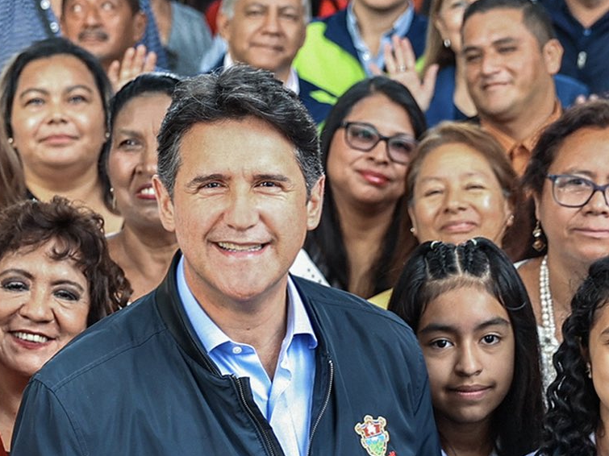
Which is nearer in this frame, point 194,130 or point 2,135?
point 194,130

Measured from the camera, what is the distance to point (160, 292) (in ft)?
10.4

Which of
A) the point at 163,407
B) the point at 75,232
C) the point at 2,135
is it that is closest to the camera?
the point at 163,407

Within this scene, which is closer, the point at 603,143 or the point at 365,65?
the point at 603,143

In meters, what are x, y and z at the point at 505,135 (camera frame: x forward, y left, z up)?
(5.77, -0.68, 0.31)

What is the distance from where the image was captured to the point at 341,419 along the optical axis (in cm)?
319

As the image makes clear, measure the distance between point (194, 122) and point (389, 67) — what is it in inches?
153

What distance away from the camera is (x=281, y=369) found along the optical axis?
10.4 feet

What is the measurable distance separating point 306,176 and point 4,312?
1211mm

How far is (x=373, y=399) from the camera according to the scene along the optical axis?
3255 millimetres

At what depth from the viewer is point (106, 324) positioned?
10.3 feet

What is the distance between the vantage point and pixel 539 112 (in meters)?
5.81

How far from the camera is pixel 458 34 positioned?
6.51 m

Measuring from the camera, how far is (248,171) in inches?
121

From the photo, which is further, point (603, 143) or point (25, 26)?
point (25, 26)

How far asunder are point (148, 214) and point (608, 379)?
1.68 meters

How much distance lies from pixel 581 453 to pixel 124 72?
331cm

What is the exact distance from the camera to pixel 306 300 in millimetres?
3307

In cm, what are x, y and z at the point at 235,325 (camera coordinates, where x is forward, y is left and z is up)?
(314, 13, -18)

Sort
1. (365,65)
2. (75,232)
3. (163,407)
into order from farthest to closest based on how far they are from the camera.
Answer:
(365,65) > (75,232) > (163,407)

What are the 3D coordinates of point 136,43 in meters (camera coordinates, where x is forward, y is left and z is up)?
(6.87, 0.67, 0.74)

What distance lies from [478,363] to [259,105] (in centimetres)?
108

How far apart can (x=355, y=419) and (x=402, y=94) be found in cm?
219
